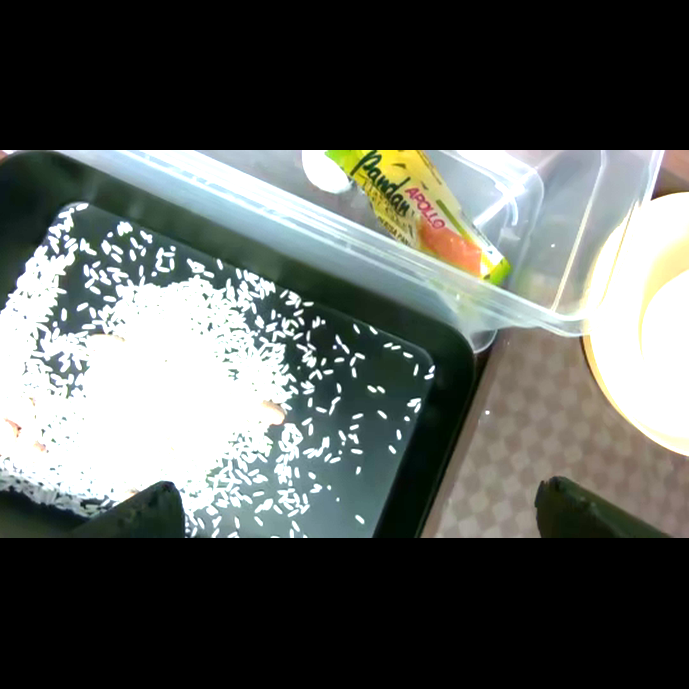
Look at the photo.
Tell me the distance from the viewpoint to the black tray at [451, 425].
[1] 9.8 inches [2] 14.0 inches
[1] 9.8 inches
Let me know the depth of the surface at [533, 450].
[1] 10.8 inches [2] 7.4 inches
[1] 10.8 inches
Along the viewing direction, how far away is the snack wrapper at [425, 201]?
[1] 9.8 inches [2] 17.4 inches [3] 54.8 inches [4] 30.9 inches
[1] 9.8 inches
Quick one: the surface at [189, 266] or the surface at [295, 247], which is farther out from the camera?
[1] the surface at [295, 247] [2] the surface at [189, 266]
[2] the surface at [189, 266]
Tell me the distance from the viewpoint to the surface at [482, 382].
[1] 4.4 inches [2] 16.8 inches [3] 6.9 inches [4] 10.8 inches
[4] 10.8 inches
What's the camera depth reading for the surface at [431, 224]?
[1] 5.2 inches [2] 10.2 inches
[2] 10.2 inches
